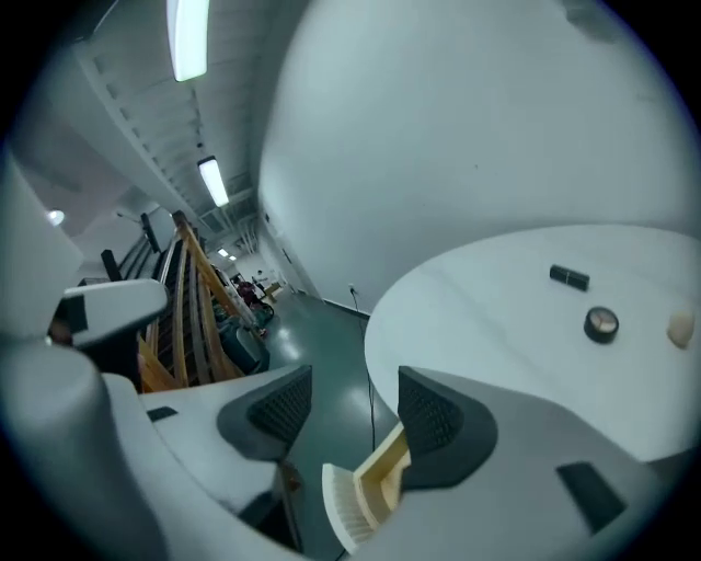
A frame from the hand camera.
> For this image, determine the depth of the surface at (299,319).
Its depth is about 293.2 centimetres.
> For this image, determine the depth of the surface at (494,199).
Its depth is about 41.2 centimetres.
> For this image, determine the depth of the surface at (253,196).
Its depth is about 303.1 centimetres.
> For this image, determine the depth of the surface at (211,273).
Its depth is about 195.0 centimetres.
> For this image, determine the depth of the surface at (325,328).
Its depth is about 219.5 centimetres.
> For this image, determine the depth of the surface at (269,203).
Its depth is about 236.2 centimetres.
